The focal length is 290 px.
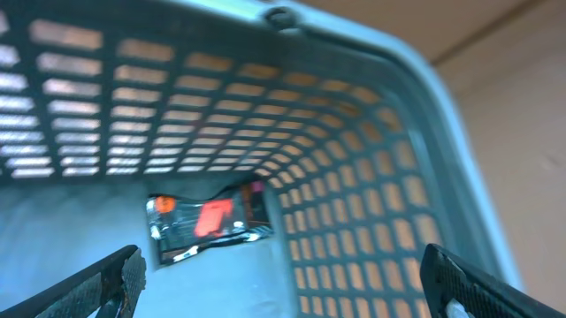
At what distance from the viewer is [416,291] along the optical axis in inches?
10.04

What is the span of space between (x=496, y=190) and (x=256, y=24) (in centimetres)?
52.5

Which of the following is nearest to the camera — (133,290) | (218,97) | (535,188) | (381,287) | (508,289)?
(508,289)

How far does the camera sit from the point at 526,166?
1.503 feet

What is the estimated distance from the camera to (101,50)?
0.15 m

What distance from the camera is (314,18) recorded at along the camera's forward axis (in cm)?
16.8

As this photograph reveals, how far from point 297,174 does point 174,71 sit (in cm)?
21.6

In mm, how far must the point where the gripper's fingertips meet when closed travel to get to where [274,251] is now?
308

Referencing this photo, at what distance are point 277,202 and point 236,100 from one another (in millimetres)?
215

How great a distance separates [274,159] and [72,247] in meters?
0.23

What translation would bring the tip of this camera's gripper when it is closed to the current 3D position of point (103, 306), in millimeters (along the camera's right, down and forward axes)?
(-48, 6, -18)

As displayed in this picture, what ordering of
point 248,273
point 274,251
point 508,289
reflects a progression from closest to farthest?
point 508,289, point 248,273, point 274,251

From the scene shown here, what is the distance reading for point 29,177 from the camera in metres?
0.27

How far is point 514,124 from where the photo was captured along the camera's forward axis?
47.7 cm

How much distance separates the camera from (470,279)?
7.1cm

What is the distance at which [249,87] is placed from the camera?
0.690 ft

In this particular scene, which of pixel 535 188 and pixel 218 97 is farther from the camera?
pixel 535 188

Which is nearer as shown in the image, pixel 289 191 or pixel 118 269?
pixel 118 269

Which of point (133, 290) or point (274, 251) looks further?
point (274, 251)

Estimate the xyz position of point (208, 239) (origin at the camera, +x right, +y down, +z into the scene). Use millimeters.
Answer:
(-89, 95, 339)

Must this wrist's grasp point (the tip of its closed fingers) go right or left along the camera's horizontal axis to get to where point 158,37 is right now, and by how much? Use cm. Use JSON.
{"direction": "left", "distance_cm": 6.6}

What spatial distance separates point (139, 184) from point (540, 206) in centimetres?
57.6

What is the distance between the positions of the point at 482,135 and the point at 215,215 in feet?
1.61

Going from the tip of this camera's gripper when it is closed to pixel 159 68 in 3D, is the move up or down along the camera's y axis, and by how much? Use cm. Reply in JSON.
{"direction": "up", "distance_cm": 9.0}

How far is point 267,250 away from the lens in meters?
0.38

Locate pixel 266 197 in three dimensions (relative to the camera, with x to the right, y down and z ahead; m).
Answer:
(-0.024, 0.053, 0.403)

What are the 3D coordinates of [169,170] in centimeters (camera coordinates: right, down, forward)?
(-13.4, 1.3, 33.6)
